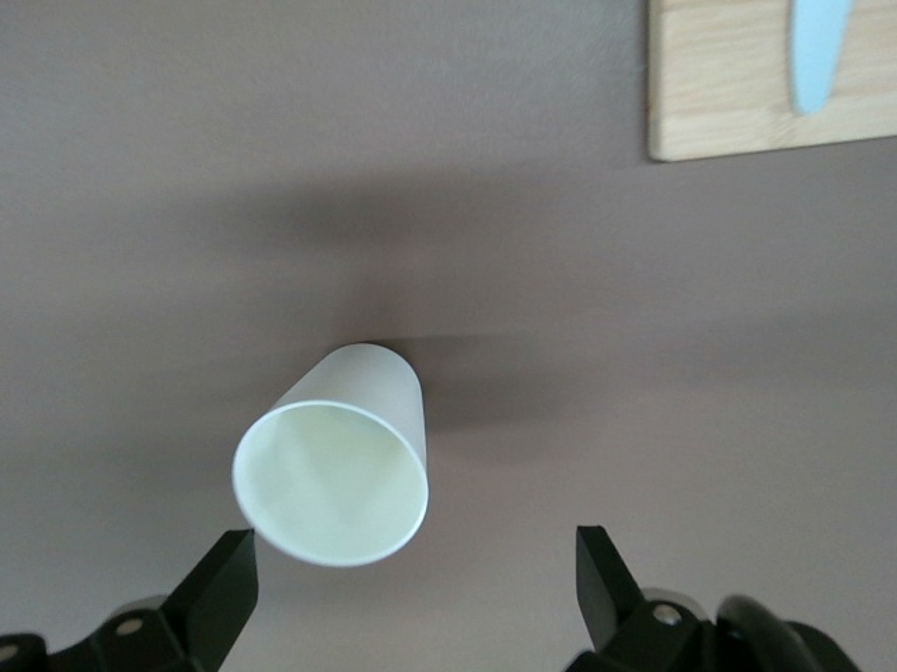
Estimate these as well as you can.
camera image wise should i go up or down to be aiming at the wooden cutting board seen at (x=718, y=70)
a) down b) up

b)

How far ahead along the tool axis is the cup from the TCP?
a) 76 millimeters b) 45 millimeters

a)

Can you confirm the cup lies to the right of the end effector?
a) Yes b) No

b)

Given the gripper's current pointing direction, how far ahead of the fingertips is the wooden cutting board?
a) 64 millimeters b) 100 millimeters

a)

right of the claw: the wooden cutting board?
a) Yes b) No

a)

